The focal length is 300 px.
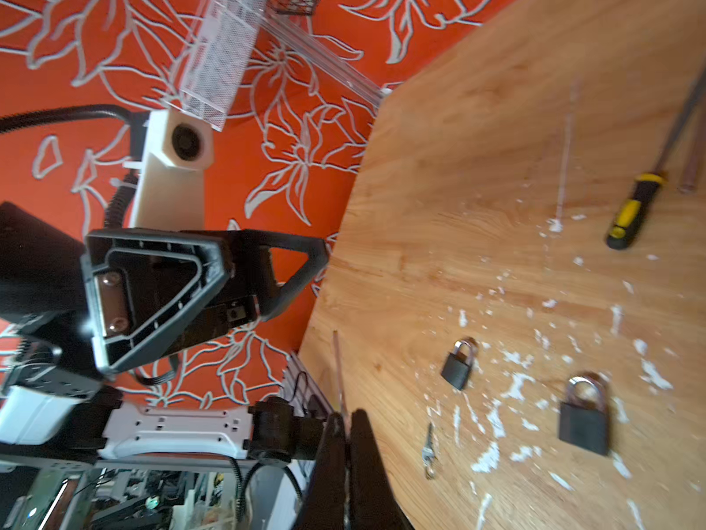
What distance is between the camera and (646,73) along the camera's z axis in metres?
0.280

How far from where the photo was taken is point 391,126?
28.55 inches

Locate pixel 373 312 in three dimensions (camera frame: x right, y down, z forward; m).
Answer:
(0.037, 0.082, 0.553)

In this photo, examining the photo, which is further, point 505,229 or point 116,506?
point 116,506

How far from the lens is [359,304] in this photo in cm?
60.1

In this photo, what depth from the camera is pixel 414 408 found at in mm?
401

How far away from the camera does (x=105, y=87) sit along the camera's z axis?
604 mm

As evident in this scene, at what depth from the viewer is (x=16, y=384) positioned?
0.785ft

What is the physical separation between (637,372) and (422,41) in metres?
0.677

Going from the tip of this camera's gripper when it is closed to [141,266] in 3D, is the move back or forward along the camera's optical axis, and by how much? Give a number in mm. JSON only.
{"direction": "forward", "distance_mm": 53}

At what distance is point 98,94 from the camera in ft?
1.968

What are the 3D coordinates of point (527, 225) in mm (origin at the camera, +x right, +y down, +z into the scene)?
(198, -42, 338)

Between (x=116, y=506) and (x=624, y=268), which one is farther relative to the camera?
(x=116, y=506)

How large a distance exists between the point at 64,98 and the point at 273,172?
1.403 feet

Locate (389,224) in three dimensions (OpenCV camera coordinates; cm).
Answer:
(7.3, -7.6, 59.7)

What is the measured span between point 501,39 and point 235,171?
0.607 metres

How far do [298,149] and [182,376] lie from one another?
24.23 inches

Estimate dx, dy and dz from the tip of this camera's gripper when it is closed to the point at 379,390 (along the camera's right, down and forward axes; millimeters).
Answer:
(43, 136, 377)

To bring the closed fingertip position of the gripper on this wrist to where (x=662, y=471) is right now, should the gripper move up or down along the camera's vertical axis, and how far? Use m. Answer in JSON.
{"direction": "down", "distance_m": 0.081}

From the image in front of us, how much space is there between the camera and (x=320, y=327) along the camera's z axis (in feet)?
2.383

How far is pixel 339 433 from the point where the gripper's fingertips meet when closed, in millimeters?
15

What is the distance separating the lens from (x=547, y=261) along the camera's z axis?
1.012ft

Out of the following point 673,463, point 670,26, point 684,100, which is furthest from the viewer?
point 670,26

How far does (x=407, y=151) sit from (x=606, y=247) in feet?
1.393

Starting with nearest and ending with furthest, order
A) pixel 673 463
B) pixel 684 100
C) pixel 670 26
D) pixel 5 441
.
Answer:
pixel 673 463
pixel 684 100
pixel 670 26
pixel 5 441

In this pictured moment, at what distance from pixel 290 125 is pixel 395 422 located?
2.291 ft

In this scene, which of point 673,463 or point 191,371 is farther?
point 191,371
